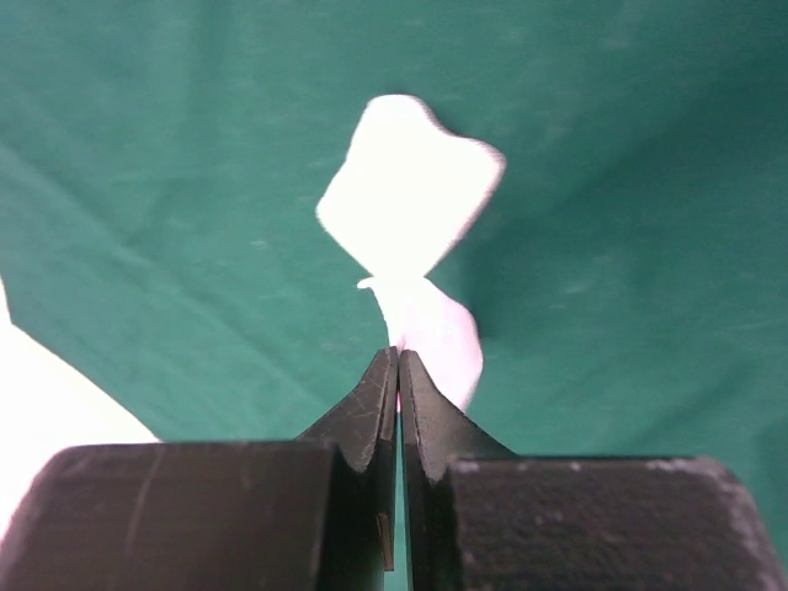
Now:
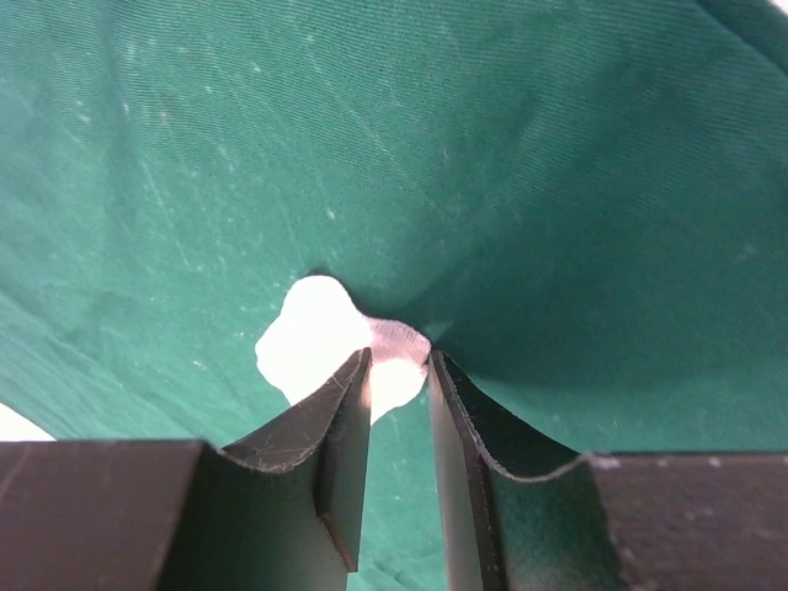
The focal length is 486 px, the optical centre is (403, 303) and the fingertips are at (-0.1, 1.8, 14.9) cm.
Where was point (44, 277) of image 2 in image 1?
[116, 173]
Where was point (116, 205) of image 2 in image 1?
[203, 60]
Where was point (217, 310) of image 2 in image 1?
[286, 172]
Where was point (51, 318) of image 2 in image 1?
[116, 221]
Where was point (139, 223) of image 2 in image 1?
[224, 73]
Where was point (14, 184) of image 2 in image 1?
[98, 62]
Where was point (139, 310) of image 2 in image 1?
[208, 190]
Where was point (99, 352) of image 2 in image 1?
[159, 253]
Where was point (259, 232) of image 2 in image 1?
[340, 64]
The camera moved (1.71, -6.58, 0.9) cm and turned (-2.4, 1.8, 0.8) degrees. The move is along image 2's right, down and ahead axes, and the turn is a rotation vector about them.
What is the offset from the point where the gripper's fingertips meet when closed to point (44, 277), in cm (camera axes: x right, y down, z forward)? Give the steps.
Match in image 1: (116, 173)
Lens distortion: small
Corrected for the turn = (116, 173) rotated by (2.4, -1.8, -0.8) degrees = (89, 152)
Parallax in y = 152 − 277 = -125 px
Pixels from centre = 152 − 303 = -151 px
Depth = (focal length × move down − pixels from centre × move ahead) ÷ parallax = (486 × (-6.58) − (-151) × 0.9) ÷ (-125) = (-3197.88 − (-135.9)) ÷ (-125) = -3061.98 ÷ (-125) = 24.5 cm
Right of the camera ≈ -18.4 cm
Down from the camera ≈ -1.3 cm
From the fingertips = (right, down, depth) − fingertips = (-18.4, -1.3, 24.5) − (-0.1, 1.8, 14.9) = (-18.3, -3.1, 9.6) cm
Between the fingers? no
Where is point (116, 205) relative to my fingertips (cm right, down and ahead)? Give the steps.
Match in image 1: (203, 60)
Lens distortion: small
Corrected for the turn = (203, 60) rotated by (2.4, -1.8, -0.8) degrees = (177, 33)
Parallax in y = 33 − 205 = -172 px
Pixels from centre = 33 − 303 = -270 px
Depth = (focal length × move down − pixels from centre × move ahead) ÷ parallax = (486 × (-6.58) − (-270) × 0.9) ÷ (-172) = (-3197.88 − (-243)) ÷ (-172) = -2954.88 ÷ (-172) = 17.2 cm
Right of the camera = (x − centre x) × depth ÷ focal length = (116 − 403) × 17.2 ÷ 486 = -10.2 cm
Down from the camera = (y − centre y) × depth ÷ focal length = (205 − 303) × 17.2 ÷ 486 = -3.5 cm
From the fingertips = (right, down, depth) − fingertips = (-10.2, -3.5, 17.2) − (-0.1, 1.8, 14.9) = (-10.1, -5.3, 2.3) cm
Between the fingers? no
